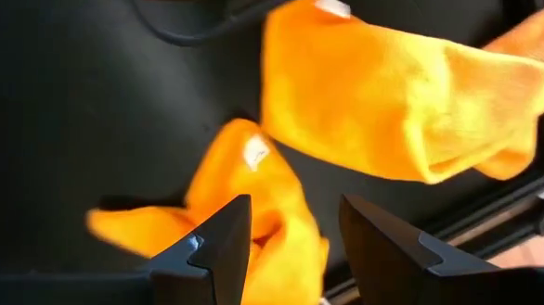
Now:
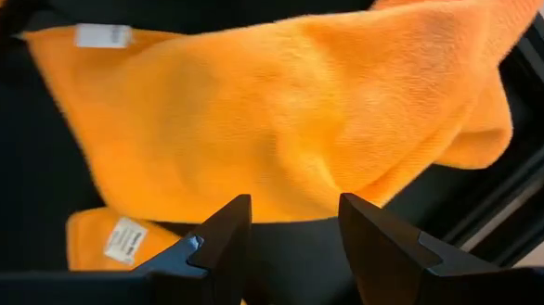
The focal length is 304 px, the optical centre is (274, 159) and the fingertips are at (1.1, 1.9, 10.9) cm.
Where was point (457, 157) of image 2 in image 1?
[491, 166]
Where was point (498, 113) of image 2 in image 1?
[530, 144]
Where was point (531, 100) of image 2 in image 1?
out of view
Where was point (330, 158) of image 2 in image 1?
[425, 136]
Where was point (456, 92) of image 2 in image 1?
[517, 119]
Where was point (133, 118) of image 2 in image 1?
[311, 65]
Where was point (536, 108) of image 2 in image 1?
out of view
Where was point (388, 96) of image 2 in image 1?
[476, 108]
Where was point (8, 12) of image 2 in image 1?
out of view
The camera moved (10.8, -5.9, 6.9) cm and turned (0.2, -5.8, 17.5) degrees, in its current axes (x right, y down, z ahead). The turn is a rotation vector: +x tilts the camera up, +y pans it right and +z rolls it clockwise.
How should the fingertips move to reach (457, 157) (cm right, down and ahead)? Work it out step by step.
Same point in image 1: (491, 166)
Lens distortion: small
With the camera's turn undone = (491, 166) rotated by (-0.2, 5.8, -17.5) degrees = (532, 92)
Parallax in x = 532 − 457 = 75 px
Pixels from centre = 532 − 274 = 258 px
Depth = (focal length × move right − pixels from centre × move ahead) / parallax = (304 × 10.8 − 258 × 6.9) / 75 = (3283.2 − 1780.2) / 75 = 1503 / 75 = 20.0 cm
Right of the camera = (x − centre x) × depth / focal length = (457 − 274) × 20.0 / 304 = 12.0 cm
Down from the camera = (y − centre y) × depth / focal length = (157 − 159) × 20.0 / 304 = -0.1 cm
Offset = (right, down, depth) − fingertips = (12.0, -0.1, 20.0) − (1.1, 1.9, 10.9) = (10.9, -2.0, 9.1) cm
Between the fingers? no
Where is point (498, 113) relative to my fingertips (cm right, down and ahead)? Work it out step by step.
Same point in image 1: (530, 144)
Lens distortion: small
With the camera's turn undone = (530, 144) rotated by (-0.2, 5.8, -17.5) degrees = (569, 55)
Parallax in x = 569 − 498 = 71 px
Pixels from centre = 569 − 274 = 295 px
Depth = (focal length × move right − pixels from centre × move ahead) / parallax = (304 × 10.8 − 295 × 6.9) / 71 = (3283.2 − 2035.5) / 71 = 1247.7 / 71 = 17.6 cm
Right of the camera = (x − centre x) × depth / focal length = (498 − 274) × 17.6 / 304 = 13.0 cm
Down from the camera = (y − centre y) × depth / focal length = (113 − 159) × 17.6 / 304 = -2.7 cm
Offset = (right, down, depth) − fingertips = (13.0, -2.7, 17.6) − (1.1, 1.9, 10.9) = (11.9, -4.6, 6.7) cm
Between the fingers? no
